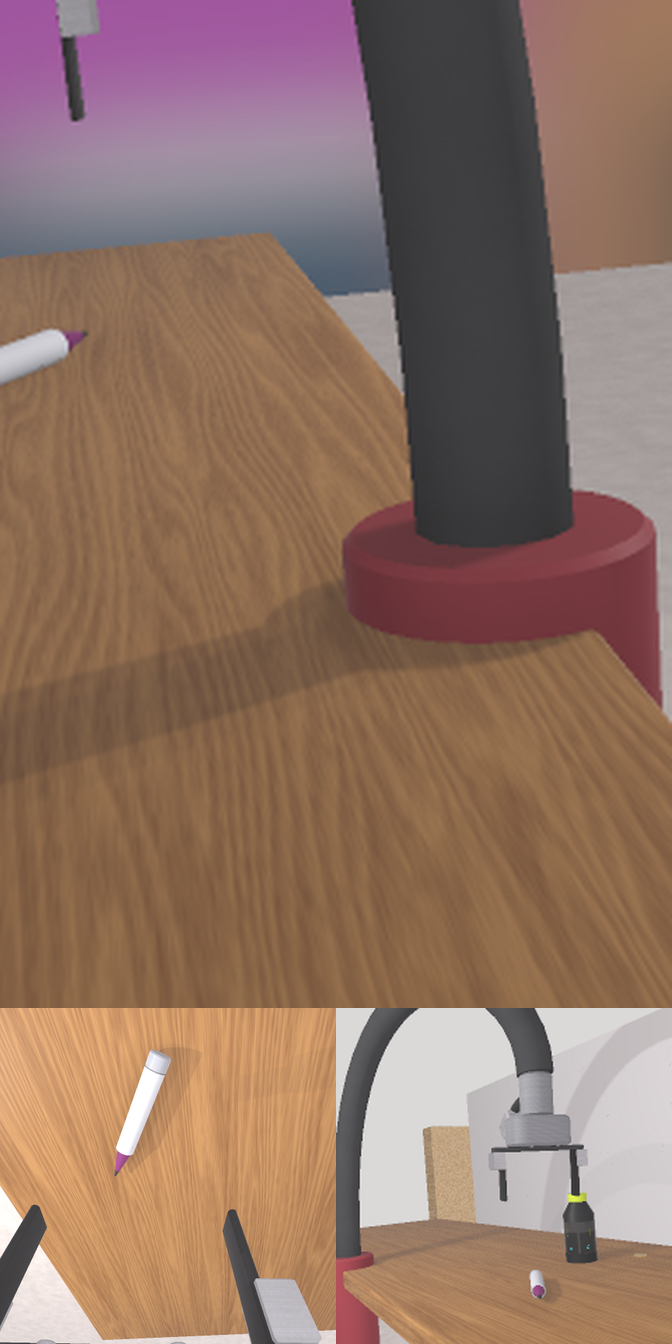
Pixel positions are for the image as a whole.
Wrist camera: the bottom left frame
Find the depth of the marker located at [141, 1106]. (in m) 0.193
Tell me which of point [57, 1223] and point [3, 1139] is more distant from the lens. point [57, 1223]
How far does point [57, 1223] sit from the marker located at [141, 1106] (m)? 0.185
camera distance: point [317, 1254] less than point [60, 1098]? No
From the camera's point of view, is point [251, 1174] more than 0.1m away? Yes
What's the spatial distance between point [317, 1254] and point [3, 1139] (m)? 0.383
